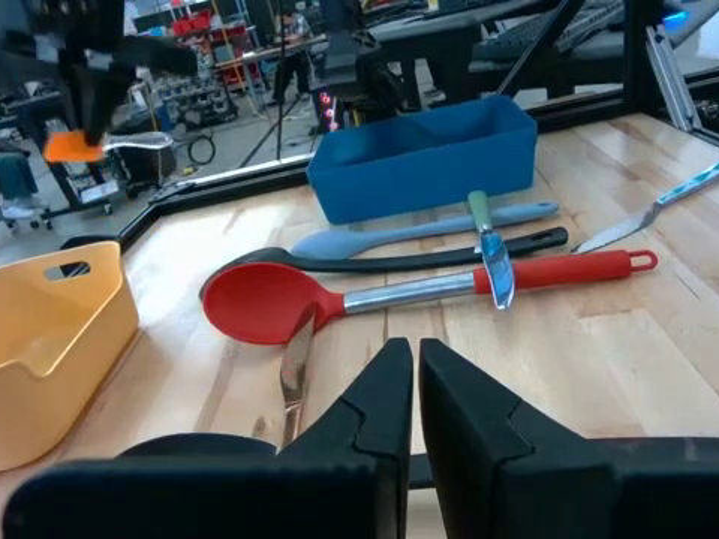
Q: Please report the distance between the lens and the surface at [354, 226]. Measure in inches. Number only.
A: 21.8
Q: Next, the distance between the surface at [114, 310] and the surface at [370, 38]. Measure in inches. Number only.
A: 18.8
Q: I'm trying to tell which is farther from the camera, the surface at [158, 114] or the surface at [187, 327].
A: surface at [158, 114]
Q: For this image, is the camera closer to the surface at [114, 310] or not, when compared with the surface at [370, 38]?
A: yes
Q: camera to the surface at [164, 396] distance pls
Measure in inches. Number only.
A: 14.3
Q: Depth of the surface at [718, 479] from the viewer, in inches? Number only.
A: 1.3
